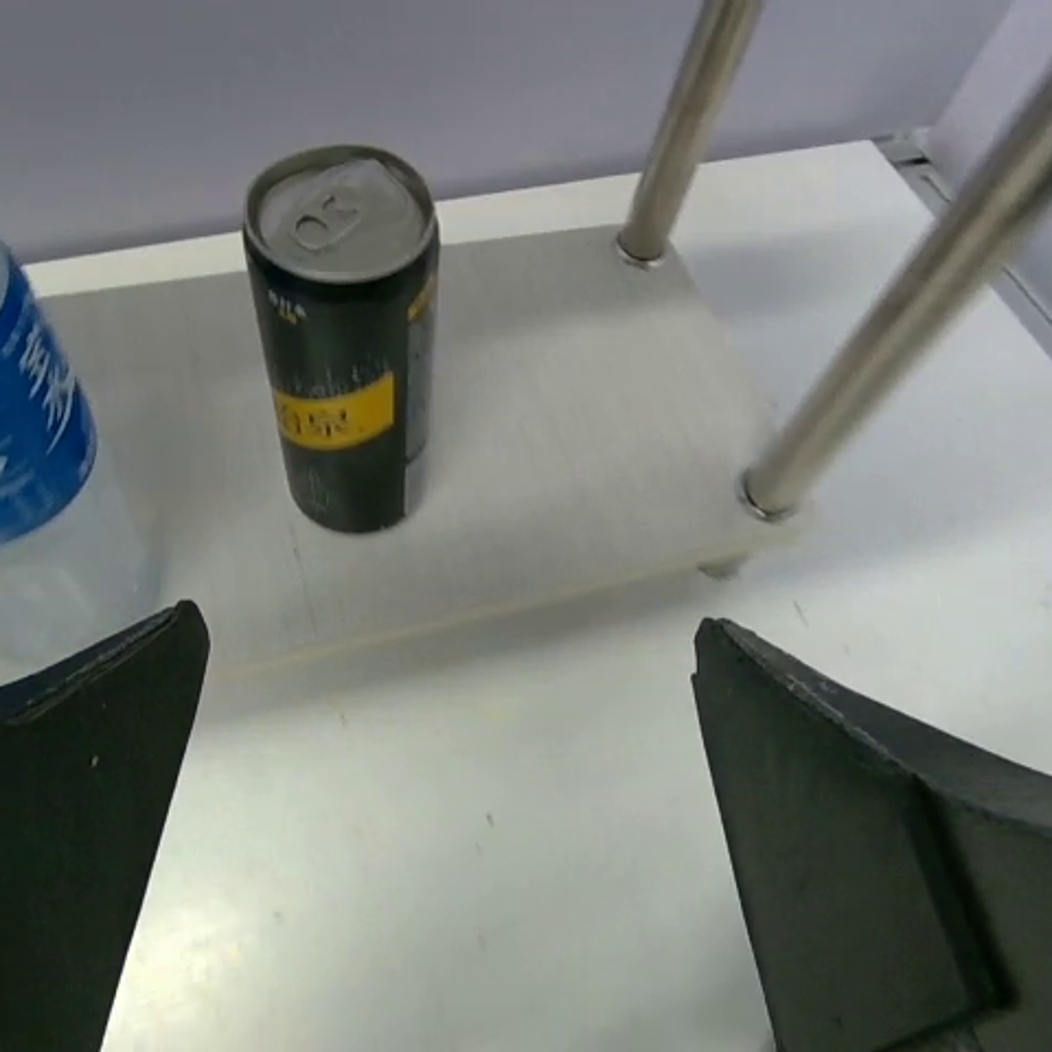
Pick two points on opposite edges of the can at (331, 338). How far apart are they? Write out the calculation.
True size ~ 5.2 cm
Endpoints: (261, 338), (432, 338)
Size in pixels = 432 - 261 = 171 px
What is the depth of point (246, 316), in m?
0.406
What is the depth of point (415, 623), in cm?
34.3
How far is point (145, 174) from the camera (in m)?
0.467
